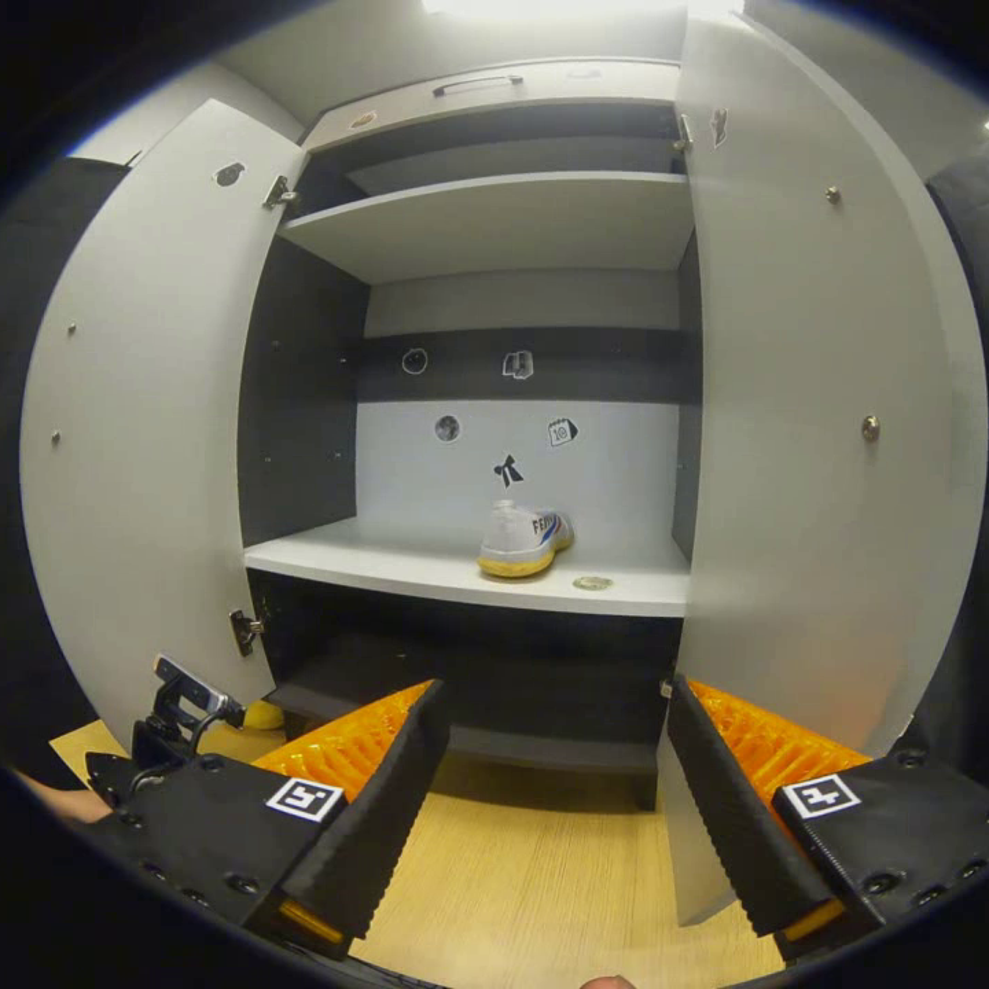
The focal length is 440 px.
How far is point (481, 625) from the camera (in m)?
0.616
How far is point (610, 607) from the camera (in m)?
0.355
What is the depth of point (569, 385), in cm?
59.6
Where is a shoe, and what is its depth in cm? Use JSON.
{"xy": [529, 533], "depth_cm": 40.3}
